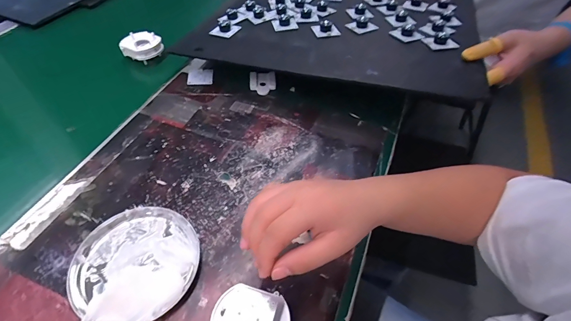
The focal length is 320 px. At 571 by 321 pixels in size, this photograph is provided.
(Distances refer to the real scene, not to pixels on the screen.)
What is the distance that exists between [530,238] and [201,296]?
0.308 meters

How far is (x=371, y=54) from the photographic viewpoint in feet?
1.668

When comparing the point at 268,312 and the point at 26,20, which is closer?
the point at 268,312

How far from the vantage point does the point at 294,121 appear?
495 millimetres

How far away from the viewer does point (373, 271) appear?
0.979 meters

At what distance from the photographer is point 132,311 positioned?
302 mm

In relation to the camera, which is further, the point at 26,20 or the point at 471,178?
the point at 26,20

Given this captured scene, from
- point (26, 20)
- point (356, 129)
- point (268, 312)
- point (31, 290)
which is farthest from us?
point (26, 20)

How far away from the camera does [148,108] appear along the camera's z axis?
0.508 meters

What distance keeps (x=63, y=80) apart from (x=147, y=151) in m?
0.507

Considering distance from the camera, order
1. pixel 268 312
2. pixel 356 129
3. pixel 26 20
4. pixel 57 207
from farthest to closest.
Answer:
pixel 26 20 > pixel 356 129 > pixel 57 207 > pixel 268 312

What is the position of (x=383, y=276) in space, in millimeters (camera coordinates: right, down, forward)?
(301, 355, 973)

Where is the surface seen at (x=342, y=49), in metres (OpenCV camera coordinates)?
(0.095, -0.186, 0.529)

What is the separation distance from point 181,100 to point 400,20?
1.406ft

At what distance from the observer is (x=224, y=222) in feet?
1.252

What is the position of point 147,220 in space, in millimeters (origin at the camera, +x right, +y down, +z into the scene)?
(-164, 71, 379)

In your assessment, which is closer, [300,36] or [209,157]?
[209,157]

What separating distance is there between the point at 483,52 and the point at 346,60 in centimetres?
19.9

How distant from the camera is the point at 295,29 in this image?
1.883 ft

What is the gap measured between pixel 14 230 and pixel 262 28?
18.66 inches

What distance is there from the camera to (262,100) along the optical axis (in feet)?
1.731

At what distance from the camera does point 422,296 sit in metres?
0.943

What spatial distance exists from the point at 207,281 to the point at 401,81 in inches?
13.92
